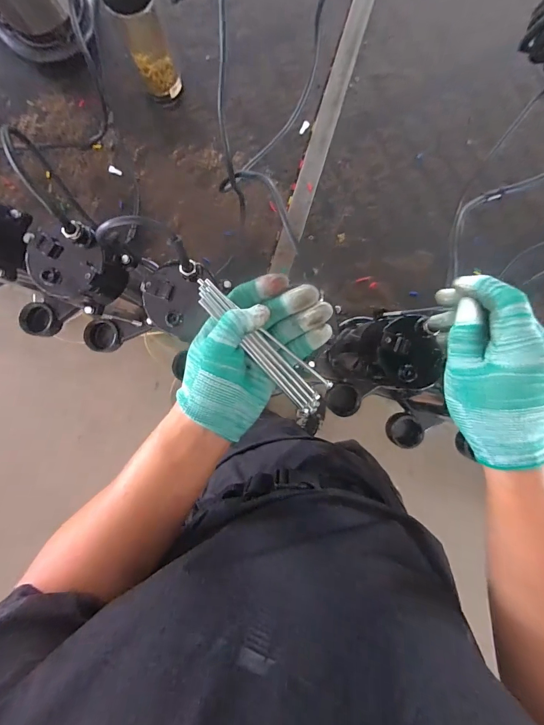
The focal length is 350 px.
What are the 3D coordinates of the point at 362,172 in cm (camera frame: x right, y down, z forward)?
(16.1, -34.2, 60.8)

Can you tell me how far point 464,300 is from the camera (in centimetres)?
28.7

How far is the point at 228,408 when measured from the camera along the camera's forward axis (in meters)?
0.306

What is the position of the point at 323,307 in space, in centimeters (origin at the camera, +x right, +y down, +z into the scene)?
(4.6, -5.0, 31.0)

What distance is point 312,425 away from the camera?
1316 mm

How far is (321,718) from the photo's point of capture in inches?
7.05

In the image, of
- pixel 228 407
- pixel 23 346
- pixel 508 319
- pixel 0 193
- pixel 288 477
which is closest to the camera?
pixel 508 319

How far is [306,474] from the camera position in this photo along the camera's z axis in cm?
42.8

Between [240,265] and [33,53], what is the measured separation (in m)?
0.500

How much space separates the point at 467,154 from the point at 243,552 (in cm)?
73.8

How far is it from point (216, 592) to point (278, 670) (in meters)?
0.055

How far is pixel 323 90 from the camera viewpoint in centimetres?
60.3

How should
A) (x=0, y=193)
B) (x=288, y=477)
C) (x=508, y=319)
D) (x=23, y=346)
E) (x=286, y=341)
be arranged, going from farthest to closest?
1. (x=23, y=346)
2. (x=0, y=193)
3. (x=288, y=477)
4. (x=286, y=341)
5. (x=508, y=319)

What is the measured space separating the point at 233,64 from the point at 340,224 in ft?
1.190

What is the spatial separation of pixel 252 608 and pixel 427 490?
1337 mm

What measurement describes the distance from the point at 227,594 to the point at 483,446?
0.730 feet

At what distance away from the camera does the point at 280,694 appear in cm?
18.3

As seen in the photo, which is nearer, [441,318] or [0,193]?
[441,318]

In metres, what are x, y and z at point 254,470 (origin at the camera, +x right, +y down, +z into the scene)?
(-0.024, 0.142, 0.466)

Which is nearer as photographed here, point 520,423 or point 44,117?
point 520,423

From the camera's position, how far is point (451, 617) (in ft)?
0.940

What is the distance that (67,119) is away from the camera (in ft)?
1.908

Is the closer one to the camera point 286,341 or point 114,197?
point 286,341
